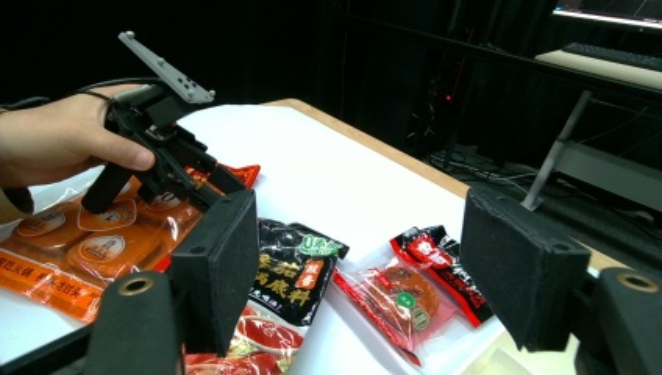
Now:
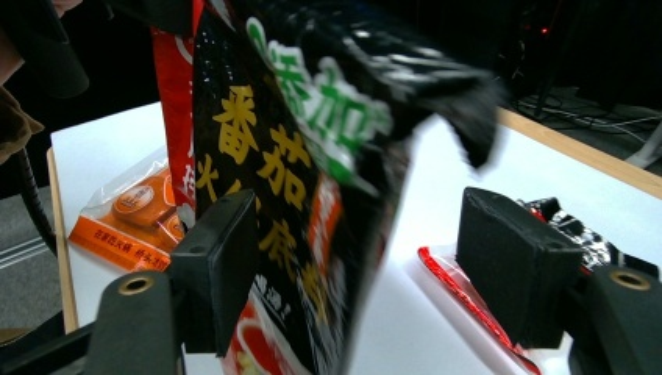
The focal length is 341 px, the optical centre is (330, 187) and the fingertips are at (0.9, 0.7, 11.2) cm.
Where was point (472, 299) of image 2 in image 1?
[370, 307]
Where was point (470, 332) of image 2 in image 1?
[368, 335]
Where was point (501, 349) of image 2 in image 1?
[391, 347]
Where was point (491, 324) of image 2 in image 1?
[384, 327]
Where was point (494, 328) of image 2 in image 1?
[386, 331]
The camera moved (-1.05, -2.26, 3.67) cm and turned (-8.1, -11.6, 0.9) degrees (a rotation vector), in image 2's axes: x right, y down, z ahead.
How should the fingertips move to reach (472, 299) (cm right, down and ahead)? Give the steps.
Same point in image 1: (370, 307)
Lens distortion: small
With the camera's turn undone = (370, 307) rotated by (8.1, 11.6, -0.9) degrees = (441, 258)
Disparity in y = 258 - 299 = -41 px
Pixels from centre = 258 - 187 = 71 px
Depth = (focal length · move down - pixels from centre · move ahead) / disparity = (341 · (-2.26) - 71 · 3.67) / (-41) = (-770.66 - 260.57) / (-41) = -1031.23 / (-41) = 25.2 cm
Right of the camera = (x - centre x) · depth / focal length = (472 - 330) · 25.2 / 341 = 10.5 cm
Down from the camera = (y - centre y) · depth / focal length = (299 - 187) · 25.2 / 341 = 8.3 cm
From the fingertips = (right, down, depth) - fingertips = (10.5, 8.3, 25.2) - (0.9, 0.7, 11.2) = (9.6, 7.6, 14.0) cm
Between the fingers? no
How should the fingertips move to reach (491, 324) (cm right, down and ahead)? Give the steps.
Same point in image 1: (384, 327)
Lens distortion: small
With the camera's turn undone = (384, 327) rotated by (8.1, 11.6, -0.9) degrees = (456, 278)
Disparity in y = 278 - 324 = -46 px
Pixels from centre = 278 - 187 = 91 px
Depth = (focal length · move down - pixels from centre · move ahead) / disparity = (341 · (-2.26) - 91 · 3.67) / (-46) = (-770.66 - 333.97) / (-46) = -1104.63 / (-46) = 24.0 cm
Right of the camera ≈ 11.4 cm
Down from the camera ≈ 9.7 cm
From the fingertips = (right, down, depth) - fingertips = (11.4, 9.7, 24.0) - (0.9, 0.7, 11.2) = (10.5, 9.0, 12.8) cm
Between the fingers? no
